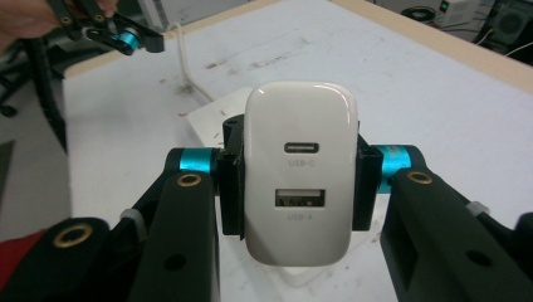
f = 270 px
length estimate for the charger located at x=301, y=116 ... 5.7 cm
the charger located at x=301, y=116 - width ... 3.3 cm
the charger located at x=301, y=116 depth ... 8.1 cm
